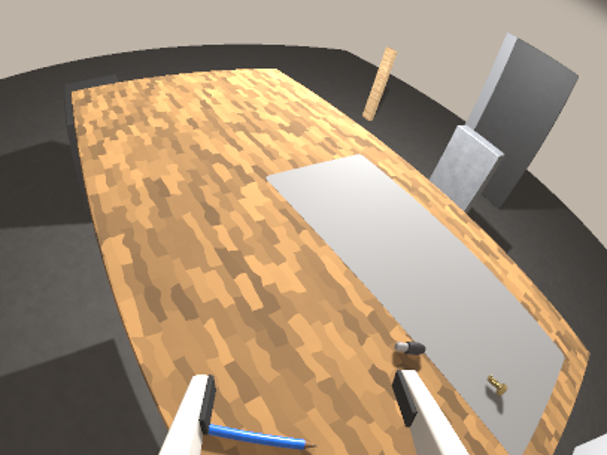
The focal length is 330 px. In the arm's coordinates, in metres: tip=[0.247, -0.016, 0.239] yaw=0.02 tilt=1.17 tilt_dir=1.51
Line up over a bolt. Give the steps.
Bolt: pixel (497, 385)
Where the gripper would land if lowered vertically: (247, 445)
Offset right in the image ≈ 0.288 m
Offset up in the image ≈ 0.040 m
Image right, in the arm's axes = (cos(yaw), sin(yaw)) = (cos(0.02), sin(0.02)) = (1.000, 0.020)
Image up, in the arm's axes = (-sin(yaw), cos(yaw)) = (-0.020, 1.000)
Move = offset right * image right + offset up * image up = 0.288 * (1.000, 0.020) + 0.040 * (-0.020, 1.000) = (0.287, 0.046) m
Goal = tip + move = (0.247, -0.016) + (0.287, 0.046) = (0.534, 0.030) m
Length of the move = sqrt(0.287^2 + 0.046^2) = 0.291 m
Lined up to begin with (within 0.02 m)? 0.291 >= 0.02, so no
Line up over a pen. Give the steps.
Pen: pixel (258, 437)
Where the gripper would land if lowered vertically: (247, 445)
Offset right in the image ≈ 0.008 m
Offset up in the image ≈ 0.007 m
Image right, in the arm's axes = (cos(yaw), sin(yaw)) = (cos(0.02), sin(0.02)) = (1.000, 0.020)
Image up, in the arm's axes = (-sin(yaw), cos(yaw)) = (-0.020, 1.000)
Move = offset right * image right + offset up * image up = 0.008 * (1.000, 0.020) + 0.007 * (-0.020, 1.000) = (0.008, 0.007) m
Goal = tip + move = (0.247, -0.016) + (0.008, 0.007) = (0.255, -0.009) m
Length of the move = sqrt(0.008^2 + 0.007^2) = 0.011 m
Lined up to begin with (within 0.02 m)? 0.011 < 0.02, so yes
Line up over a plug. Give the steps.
Plug: pixel (410, 348)
Where the gripper would land if lowered vertically: (247, 445)
Offset right in the image ≈ 0.168 m
Offset up in the image ≈ 0.095 m
Image right, in the arm's axes = (cos(yaw), sin(yaw)) = (cos(0.02), sin(0.02)) = (1.000, 0.020)
Image up, in the arm's axes = (-sin(yaw), cos(yaw)) = (-0.020, 1.000)
Move = offset right * image right + offset up * image up = 0.168 * (1.000, 0.020) + 0.095 * (-0.020, 1.000) = (0.166, 0.098) m
Goal = tip + move = (0.247, -0.016) + (0.166, 0.098) = (0.413, 0.082) m
Length of the move = sqrt(0.166^2 + 0.098^2) = 0.193 m
Lined up to begin with (within 0.02 m)? 0.193 >= 0.02, so no
